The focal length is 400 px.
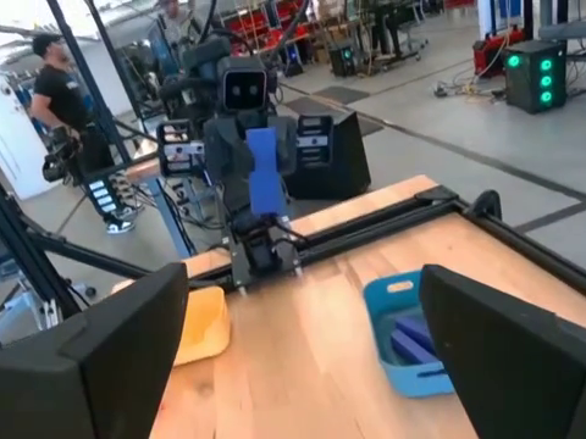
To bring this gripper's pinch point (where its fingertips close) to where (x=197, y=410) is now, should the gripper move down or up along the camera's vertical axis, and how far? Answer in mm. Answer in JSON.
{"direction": "down", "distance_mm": 229}

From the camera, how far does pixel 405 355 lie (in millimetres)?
472

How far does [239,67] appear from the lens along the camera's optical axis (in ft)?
1.33

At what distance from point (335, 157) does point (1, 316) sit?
2.48 metres

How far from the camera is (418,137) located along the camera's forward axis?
348.7cm

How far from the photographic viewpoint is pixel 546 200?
217.5cm

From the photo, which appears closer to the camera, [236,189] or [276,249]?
[236,189]

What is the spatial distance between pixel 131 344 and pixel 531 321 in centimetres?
7.4

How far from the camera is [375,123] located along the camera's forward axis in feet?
13.59

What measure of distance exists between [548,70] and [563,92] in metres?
0.22

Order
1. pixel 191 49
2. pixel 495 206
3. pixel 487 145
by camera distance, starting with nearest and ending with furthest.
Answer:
pixel 191 49 < pixel 495 206 < pixel 487 145

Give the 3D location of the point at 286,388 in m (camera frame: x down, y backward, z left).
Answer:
(0.212, -0.496, 0.009)

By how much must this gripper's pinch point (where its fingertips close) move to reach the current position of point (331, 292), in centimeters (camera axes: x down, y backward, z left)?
(9.8, -52.9, -5.7)

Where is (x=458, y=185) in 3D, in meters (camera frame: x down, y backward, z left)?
(-0.215, -2.572, -1.046)

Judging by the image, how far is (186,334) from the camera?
63.5cm

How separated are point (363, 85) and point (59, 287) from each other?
17.190 feet

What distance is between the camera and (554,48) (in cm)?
313.0

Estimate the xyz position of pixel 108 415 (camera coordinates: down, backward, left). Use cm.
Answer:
(3.3, -6.4, 3.1)

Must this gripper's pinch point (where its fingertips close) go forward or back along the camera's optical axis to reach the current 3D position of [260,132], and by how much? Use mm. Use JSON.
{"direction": "forward", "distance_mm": 246}

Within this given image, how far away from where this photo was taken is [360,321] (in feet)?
1.85

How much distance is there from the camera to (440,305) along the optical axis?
0.323 ft

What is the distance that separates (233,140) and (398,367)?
0.29 m

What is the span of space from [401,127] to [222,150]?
12.161 feet

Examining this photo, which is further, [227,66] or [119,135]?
[119,135]

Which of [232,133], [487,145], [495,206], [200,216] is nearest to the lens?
[232,133]

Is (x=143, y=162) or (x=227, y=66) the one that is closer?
(x=227, y=66)

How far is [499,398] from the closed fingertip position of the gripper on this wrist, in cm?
5.1
